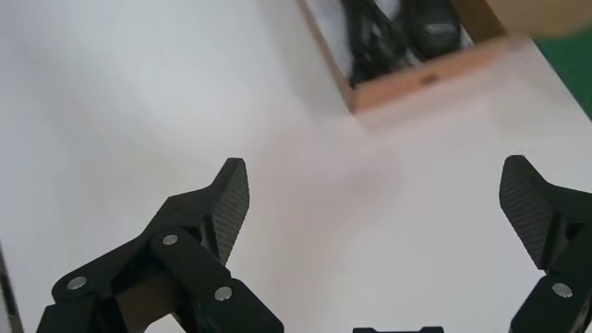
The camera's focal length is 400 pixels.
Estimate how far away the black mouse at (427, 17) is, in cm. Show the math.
Actual size ≈ 6.2 cm
Edges: (403, 28), (453, 6)
Size in pixels = sqrt((453 - 403)^2 + (28 - 6)^2) = 55 px
Depth = focal length * actual size / size in pixels = 400 * 6.2 / 55 = 45.1 cm
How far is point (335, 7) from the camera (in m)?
0.479
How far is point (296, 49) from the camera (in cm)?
45.8
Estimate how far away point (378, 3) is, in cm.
47.8
